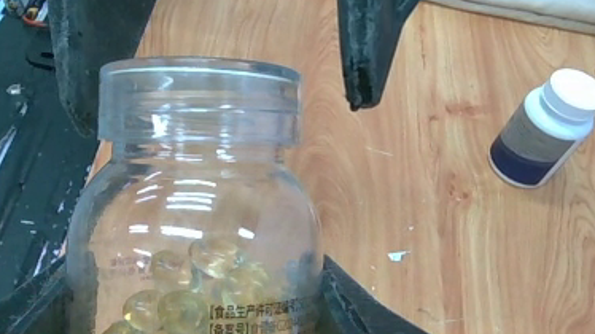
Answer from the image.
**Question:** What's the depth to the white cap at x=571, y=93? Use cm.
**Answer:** The camera is 42.0 cm from the white cap at x=571, y=93.

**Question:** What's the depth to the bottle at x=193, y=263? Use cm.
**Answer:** The camera is 10.3 cm from the bottle at x=193, y=263.

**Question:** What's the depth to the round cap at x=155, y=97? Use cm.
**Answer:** The camera is 10.3 cm from the round cap at x=155, y=97.

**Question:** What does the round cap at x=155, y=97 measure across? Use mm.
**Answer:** I'd estimate 14 mm.

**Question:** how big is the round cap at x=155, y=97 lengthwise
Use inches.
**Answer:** I make the round cap at x=155, y=97 about 1.4 in.

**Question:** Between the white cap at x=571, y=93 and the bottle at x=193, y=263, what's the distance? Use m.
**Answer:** Close to 0.408 m.

